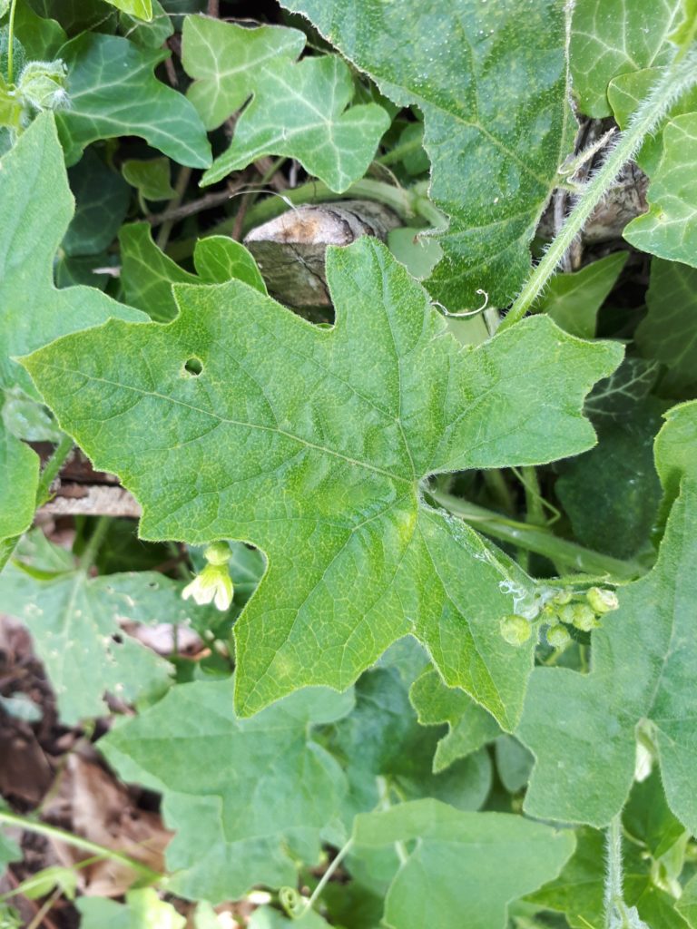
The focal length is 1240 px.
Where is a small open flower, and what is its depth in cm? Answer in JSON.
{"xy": [213, 579], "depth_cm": 23.2}
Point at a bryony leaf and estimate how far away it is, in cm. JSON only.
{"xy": [331, 464], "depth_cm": 21.8}
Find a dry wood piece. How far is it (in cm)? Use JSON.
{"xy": [309, 242], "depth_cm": 24.6}
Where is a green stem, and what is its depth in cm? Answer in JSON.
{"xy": [536, 539], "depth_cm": 25.8}
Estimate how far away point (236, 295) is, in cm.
20.8
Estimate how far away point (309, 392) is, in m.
0.215
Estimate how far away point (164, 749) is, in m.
0.296
